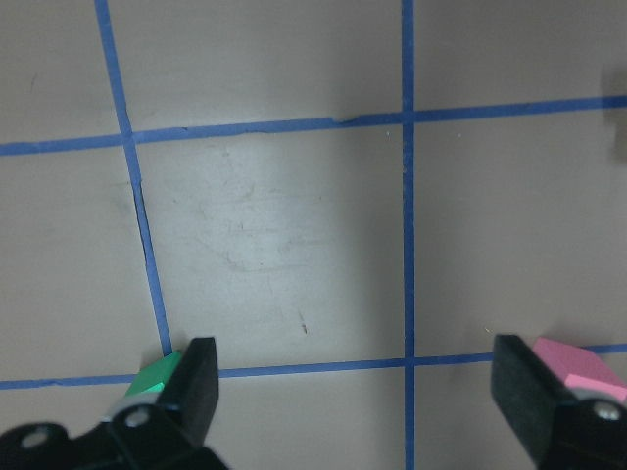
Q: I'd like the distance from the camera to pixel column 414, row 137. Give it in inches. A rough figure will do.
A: It's 15 inches away.
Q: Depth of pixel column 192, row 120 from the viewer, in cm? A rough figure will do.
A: It's about 39 centimeters away.
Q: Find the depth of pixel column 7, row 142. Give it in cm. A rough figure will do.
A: Roughly 39 centimeters.
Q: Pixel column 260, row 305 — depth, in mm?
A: It's 440 millimeters away.
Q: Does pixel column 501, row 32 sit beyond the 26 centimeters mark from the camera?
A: yep
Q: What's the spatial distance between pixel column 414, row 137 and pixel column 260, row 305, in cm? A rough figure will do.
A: Best guess: 21 centimeters.
